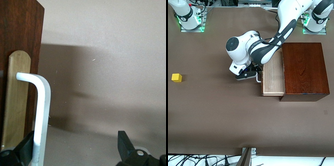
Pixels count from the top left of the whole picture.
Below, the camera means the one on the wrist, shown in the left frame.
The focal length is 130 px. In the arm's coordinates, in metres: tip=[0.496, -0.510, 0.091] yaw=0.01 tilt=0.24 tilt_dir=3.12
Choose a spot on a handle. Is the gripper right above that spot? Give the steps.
Handle: at (41, 114)
Where the gripper would land: (94, 111)
Error right in the image ≈ -0.022 m
Error up in the image ≈ 0.038 m (as if seen from straight overhead; perspective puts the point's pixel below the landing spot)
Image right, in the arm's axes = (cos(yaw), sin(yaw)) = (cos(0.01), sin(0.01)) = (1.000, 0.010)
Image up, in the arm's axes = (-sin(yaw), cos(yaw)) = (-0.010, 1.000)
Move = error right · image right + error up · image up = -0.022 · (1.000, 0.010) + 0.038 · (-0.010, 1.000) = (-0.022, 0.038) m
Goal = tip + move = (0.496, -0.510) + (-0.022, 0.038) = (0.474, -0.472) m
Distance to move = √((-0.022)² + 0.038²) = 0.044 m
Lined up (within 0.02 m)? 0.044 ≥ 0.02, so no
